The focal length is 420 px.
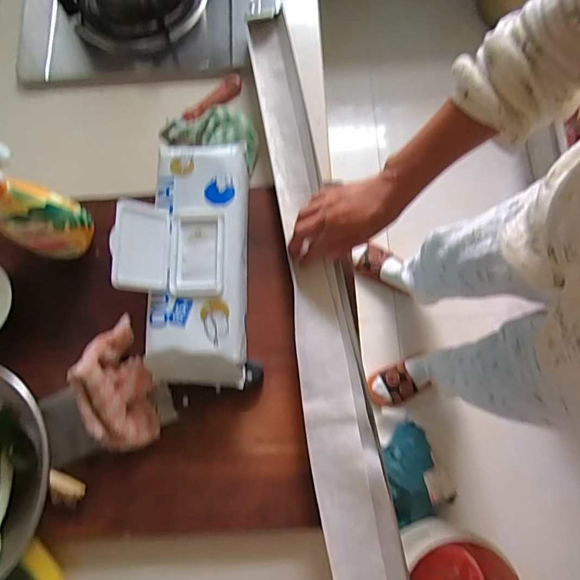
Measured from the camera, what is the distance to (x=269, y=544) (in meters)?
0.48

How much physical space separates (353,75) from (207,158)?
1365mm

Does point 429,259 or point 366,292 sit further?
point 366,292

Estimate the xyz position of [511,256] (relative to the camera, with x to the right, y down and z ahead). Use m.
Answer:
(0.271, -0.041, 0.513)

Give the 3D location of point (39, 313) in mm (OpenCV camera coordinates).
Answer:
(-330, 31, 553)

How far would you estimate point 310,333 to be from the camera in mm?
509

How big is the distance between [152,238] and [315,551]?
40.3cm

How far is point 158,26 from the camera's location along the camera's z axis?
67.8 centimetres

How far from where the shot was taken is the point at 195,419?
50.5cm

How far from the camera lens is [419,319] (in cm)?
132.1

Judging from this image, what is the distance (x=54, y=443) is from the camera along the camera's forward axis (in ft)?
1.66

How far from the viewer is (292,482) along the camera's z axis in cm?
48.9

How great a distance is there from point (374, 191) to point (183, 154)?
0.791 ft

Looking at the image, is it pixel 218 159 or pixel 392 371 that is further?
pixel 392 371

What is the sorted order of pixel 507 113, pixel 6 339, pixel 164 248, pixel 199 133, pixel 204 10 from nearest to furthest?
1. pixel 507 113
2. pixel 164 248
3. pixel 6 339
4. pixel 199 133
5. pixel 204 10

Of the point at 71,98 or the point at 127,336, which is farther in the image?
the point at 71,98

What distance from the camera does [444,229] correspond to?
2.758 feet

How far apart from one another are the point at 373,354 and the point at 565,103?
987 mm

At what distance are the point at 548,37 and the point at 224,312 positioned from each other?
397 millimetres

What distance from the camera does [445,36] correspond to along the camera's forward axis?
163.3 centimetres

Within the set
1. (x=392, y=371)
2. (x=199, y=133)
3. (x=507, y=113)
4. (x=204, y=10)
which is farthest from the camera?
(x=392, y=371)

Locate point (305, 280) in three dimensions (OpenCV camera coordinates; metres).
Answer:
(0.021, -0.013, 0.551)
